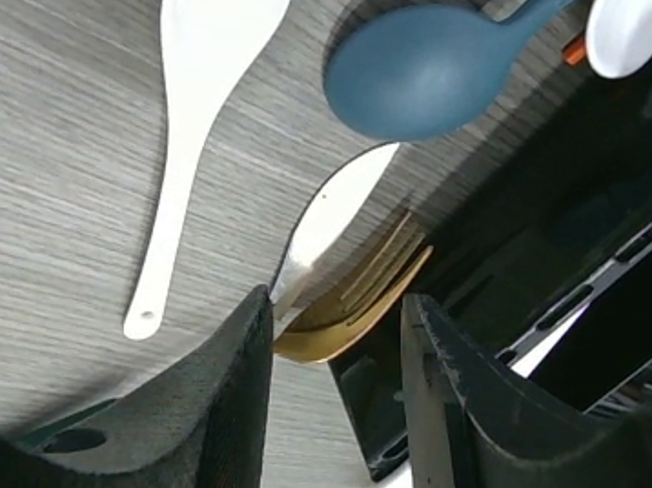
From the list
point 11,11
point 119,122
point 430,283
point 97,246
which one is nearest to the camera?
point 11,11

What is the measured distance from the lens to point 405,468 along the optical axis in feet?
0.681

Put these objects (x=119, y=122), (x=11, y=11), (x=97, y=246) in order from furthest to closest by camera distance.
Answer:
1. (x=97, y=246)
2. (x=119, y=122)
3. (x=11, y=11)

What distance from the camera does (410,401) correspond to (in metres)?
0.120

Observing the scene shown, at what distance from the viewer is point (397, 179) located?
0.204 metres

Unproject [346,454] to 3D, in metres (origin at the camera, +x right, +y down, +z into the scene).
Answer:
(0.009, 0.091, 0.315)

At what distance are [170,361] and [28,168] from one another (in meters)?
0.088

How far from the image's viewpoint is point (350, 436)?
0.304 meters

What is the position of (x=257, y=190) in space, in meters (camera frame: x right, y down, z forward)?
(-0.018, -0.014, 0.191)

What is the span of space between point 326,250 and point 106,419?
13.6 cm

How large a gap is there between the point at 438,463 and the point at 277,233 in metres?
0.123

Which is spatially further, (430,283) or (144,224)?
(430,283)

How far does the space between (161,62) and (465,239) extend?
10.4 cm

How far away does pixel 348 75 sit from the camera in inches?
6.49

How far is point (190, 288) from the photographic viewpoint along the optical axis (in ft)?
0.687

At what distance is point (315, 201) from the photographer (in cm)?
19.9

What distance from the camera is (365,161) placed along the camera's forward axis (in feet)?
0.638

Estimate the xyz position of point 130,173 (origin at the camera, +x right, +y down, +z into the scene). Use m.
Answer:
(-0.047, -0.017, 0.174)

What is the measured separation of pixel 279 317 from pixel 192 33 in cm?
10.7

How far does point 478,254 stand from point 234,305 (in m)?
0.075

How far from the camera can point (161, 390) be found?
9.3cm

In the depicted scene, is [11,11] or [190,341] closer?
[11,11]

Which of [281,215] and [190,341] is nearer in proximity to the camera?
[281,215]
